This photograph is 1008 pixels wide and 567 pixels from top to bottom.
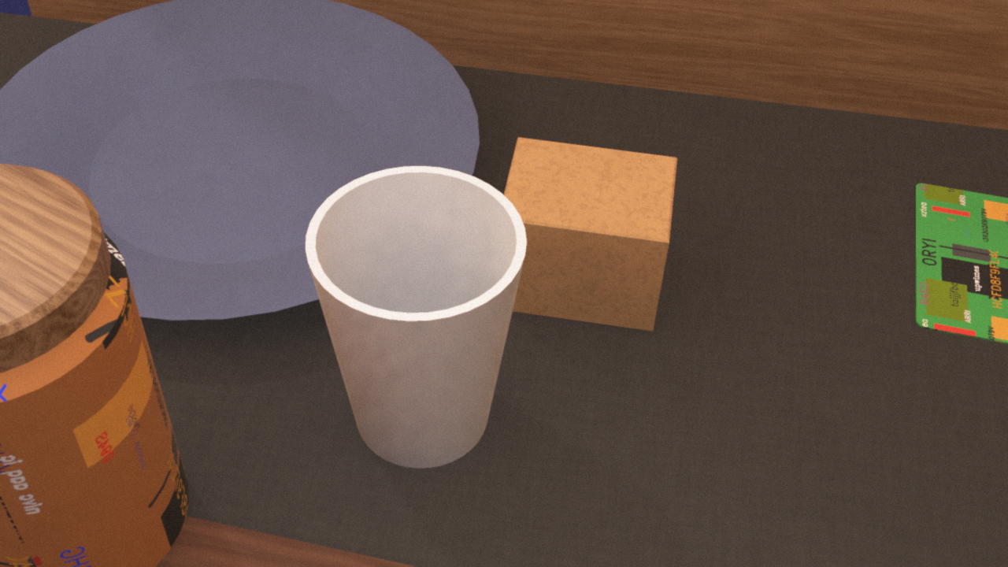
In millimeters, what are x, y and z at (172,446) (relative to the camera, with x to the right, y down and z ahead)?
(-102, 50, 363)

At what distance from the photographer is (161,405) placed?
0.349 meters

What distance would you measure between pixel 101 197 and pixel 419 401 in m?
0.196

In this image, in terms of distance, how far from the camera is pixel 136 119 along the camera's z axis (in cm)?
52.4

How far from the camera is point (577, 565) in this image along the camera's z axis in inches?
15.06

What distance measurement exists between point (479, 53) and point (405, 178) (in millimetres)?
258

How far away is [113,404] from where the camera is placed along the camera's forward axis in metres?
0.315

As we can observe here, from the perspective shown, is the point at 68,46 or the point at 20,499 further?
the point at 68,46

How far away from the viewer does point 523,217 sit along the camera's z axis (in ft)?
1.387

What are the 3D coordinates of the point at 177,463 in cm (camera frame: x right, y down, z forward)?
(-10.2, 5.6, 36.9)

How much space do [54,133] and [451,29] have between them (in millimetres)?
209

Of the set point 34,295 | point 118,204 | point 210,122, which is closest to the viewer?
point 34,295

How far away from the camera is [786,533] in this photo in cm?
39.3

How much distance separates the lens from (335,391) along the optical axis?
1.404 feet

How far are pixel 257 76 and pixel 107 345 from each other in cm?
26.8

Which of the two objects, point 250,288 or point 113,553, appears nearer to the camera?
point 113,553

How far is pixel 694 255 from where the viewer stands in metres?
0.482

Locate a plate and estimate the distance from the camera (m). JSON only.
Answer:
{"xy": [231, 136], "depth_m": 0.518}
